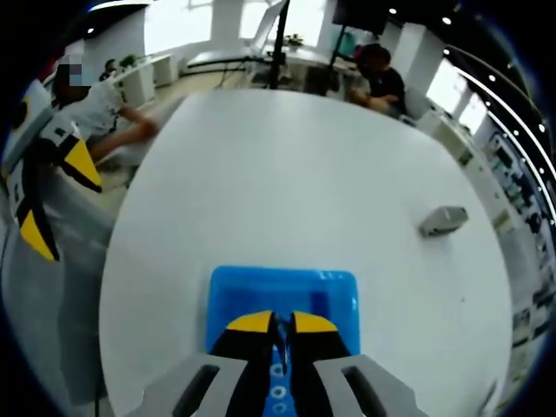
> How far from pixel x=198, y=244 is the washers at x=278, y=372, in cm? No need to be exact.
Looks like 17 cm.
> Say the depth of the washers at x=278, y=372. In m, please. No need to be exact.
Depth: 0.14 m.
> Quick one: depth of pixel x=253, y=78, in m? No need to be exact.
It's about 1.52 m away.
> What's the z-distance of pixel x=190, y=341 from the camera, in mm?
Close to 142 mm.
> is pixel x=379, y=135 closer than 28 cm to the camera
nope
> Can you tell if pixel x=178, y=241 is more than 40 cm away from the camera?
nope
